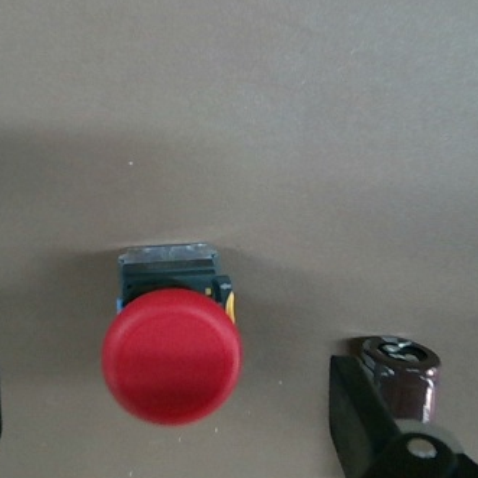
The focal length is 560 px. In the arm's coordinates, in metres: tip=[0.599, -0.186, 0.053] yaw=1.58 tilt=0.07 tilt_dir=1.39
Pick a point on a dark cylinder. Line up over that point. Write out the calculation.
Dark cylinder: pixel (399, 371)
Where the gripper would land: (167, 370)
Error right in the image: about 0.087 m
Error up in the image: about -0.024 m
Image right, in the arm's axes = (cos(yaw), sin(yaw)) = (cos(1.58), sin(1.58)) = (-0.009, 1.000)
Image up, in the arm's axes = (-sin(yaw), cos(yaw)) = (-1.000, -0.009)
Move = error right * image right + error up * image up = 0.087 * (-0.009, 1.000) + (-0.024) * (-1.000, -0.009) = (0.023, 0.087) m
Goal = tip + move = (0.599, -0.186) + (0.023, 0.087) = (0.622, -0.099) m
Length of the move = sqrt(0.023^2 + 0.087^2) = 0.090 m
Already lined up (within 0.02 m)? 0.090 >= 0.02, so no
